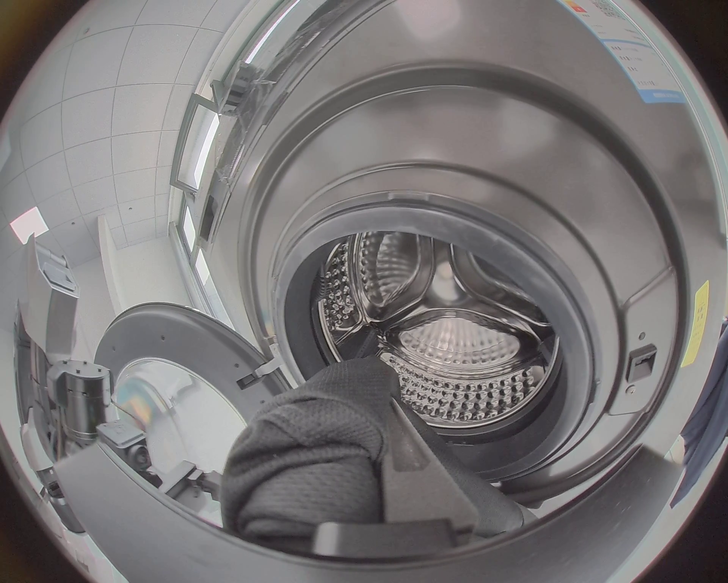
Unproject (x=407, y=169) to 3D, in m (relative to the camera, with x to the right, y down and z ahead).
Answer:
(0.024, -0.067, 0.097)

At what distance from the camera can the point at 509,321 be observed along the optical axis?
1.125 ft

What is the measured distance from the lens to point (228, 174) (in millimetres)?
168

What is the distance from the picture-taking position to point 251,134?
132 mm

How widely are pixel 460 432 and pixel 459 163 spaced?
308mm

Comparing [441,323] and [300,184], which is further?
[441,323]

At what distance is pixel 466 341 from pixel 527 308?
153 mm

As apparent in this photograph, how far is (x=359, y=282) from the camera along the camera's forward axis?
514 mm

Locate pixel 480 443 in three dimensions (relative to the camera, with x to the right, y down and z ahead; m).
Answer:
(0.146, 0.191, 0.186)

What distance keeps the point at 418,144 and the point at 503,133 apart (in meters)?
0.043

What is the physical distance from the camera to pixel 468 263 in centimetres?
34.3

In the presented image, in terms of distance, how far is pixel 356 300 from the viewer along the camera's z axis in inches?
20.80

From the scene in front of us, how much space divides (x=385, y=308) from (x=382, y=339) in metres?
0.098

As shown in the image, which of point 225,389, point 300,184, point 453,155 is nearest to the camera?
point 453,155

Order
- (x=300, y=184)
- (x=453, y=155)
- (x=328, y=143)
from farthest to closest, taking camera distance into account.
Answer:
1. (x=300, y=184)
2. (x=328, y=143)
3. (x=453, y=155)

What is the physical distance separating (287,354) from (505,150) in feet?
0.955

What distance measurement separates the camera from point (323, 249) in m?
0.157

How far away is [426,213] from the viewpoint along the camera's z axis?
95 millimetres

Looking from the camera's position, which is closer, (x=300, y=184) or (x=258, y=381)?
(x=300, y=184)

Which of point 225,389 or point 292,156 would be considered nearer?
point 292,156

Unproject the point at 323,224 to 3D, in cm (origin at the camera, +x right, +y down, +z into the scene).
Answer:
(-2.9, -4.7, 13.4)

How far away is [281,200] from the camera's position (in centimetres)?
15.6

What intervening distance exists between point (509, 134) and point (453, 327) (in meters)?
0.412
